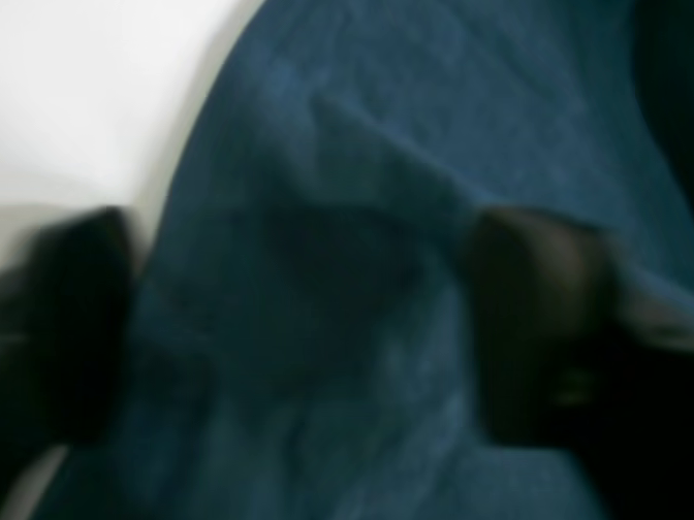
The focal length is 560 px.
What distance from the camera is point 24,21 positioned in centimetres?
11.0

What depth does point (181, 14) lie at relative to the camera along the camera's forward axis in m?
0.118

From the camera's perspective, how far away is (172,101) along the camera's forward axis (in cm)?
11.4

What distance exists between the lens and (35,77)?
109 mm

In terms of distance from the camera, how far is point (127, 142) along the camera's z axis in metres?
0.112

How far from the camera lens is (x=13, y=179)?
0.106 m

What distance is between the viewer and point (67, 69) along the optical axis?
111mm
